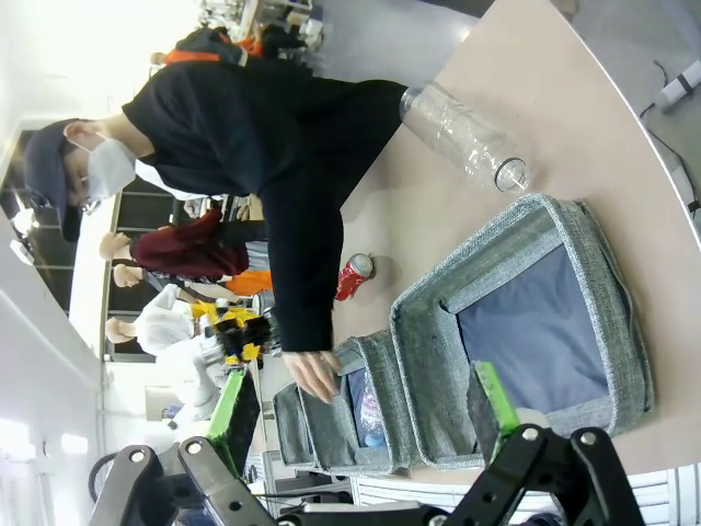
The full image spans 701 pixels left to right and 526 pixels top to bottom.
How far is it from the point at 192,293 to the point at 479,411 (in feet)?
9.89

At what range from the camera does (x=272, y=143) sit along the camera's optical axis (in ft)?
1.90

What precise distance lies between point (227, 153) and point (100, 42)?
4.89 meters

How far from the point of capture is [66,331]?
11.519ft

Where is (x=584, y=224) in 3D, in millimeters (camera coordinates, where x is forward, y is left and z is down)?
(296, -199, -40)

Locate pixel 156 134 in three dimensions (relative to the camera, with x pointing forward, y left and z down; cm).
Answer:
(61.9, 34.7, -24.5)

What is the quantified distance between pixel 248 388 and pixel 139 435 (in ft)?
18.55

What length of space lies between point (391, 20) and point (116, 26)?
3543mm

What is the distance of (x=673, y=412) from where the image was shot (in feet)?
0.81

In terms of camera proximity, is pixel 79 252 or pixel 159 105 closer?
pixel 159 105

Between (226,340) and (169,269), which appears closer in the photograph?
(226,340)

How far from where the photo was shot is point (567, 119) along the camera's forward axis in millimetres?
359

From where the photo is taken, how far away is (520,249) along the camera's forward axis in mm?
404

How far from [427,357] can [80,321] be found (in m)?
5.84

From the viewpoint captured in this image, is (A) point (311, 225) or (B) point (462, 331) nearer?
(B) point (462, 331)

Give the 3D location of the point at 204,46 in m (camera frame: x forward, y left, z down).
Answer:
(2.807, 1.236, -1.895)

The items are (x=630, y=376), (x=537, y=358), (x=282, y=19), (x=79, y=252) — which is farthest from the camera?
(x=79, y=252)

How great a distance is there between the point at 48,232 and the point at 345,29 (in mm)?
4747

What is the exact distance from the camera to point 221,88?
0.57m

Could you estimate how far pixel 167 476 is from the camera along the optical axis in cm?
8.8

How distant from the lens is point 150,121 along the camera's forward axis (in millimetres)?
604

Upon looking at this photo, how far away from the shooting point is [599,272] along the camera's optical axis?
27.7 centimetres

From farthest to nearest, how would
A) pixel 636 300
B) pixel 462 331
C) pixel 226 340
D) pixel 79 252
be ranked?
pixel 79 252 → pixel 226 340 → pixel 462 331 → pixel 636 300
